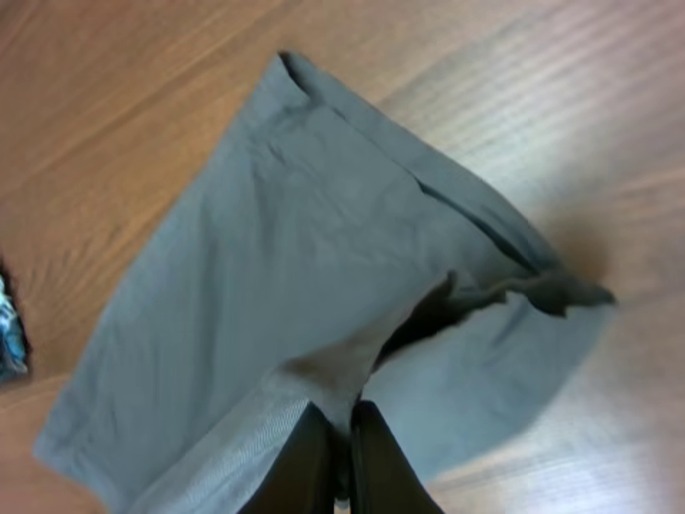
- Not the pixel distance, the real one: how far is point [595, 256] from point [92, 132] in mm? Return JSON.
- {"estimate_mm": 455}
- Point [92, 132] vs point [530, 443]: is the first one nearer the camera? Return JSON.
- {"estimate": false}
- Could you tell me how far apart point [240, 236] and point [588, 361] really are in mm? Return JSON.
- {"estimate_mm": 284}
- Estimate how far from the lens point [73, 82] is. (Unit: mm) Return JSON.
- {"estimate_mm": 452}
